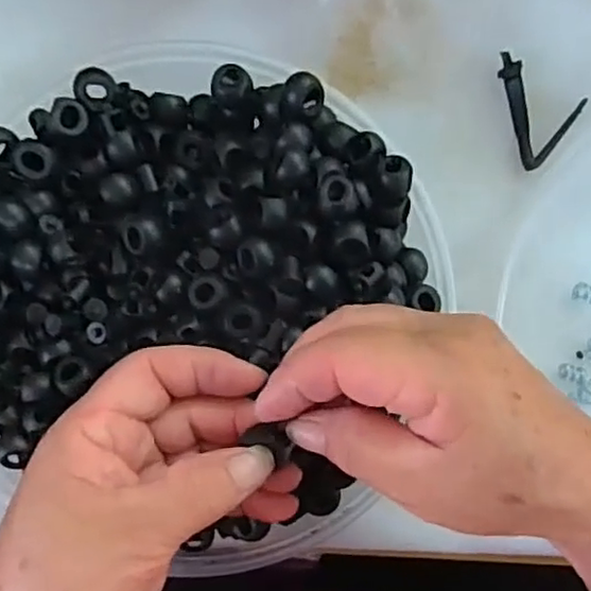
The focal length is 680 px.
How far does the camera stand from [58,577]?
0.20 m

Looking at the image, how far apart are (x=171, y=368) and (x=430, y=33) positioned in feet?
0.73

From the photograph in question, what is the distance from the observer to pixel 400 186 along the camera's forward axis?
30.1 cm

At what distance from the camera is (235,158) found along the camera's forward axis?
31.2cm

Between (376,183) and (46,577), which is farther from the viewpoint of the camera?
(376,183)

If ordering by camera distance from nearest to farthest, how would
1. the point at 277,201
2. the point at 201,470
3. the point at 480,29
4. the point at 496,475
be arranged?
1. the point at 496,475
2. the point at 201,470
3. the point at 277,201
4. the point at 480,29

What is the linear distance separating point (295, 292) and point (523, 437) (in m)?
0.13

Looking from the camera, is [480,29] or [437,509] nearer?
[437,509]

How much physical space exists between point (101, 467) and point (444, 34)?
0.27m

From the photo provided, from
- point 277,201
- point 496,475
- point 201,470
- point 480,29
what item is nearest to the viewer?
point 496,475

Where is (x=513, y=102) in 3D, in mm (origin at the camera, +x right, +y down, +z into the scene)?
(110, -95, 353)

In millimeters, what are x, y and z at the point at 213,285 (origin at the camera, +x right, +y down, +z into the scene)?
(-34, -2, 296)

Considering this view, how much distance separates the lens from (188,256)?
1.022ft

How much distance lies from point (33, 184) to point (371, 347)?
0.18 meters

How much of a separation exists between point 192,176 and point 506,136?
158 mm

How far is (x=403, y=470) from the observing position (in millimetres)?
204

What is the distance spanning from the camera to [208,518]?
21.4 centimetres

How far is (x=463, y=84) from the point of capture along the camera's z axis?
358 millimetres

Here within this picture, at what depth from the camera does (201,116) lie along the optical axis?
13.06 inches

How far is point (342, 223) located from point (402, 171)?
0.113ft

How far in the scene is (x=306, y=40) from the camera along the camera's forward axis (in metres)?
0.36

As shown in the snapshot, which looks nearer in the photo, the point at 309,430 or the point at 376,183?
the point at 309,430

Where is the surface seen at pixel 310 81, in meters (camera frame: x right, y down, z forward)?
(0.008, -0.087, 0.305)
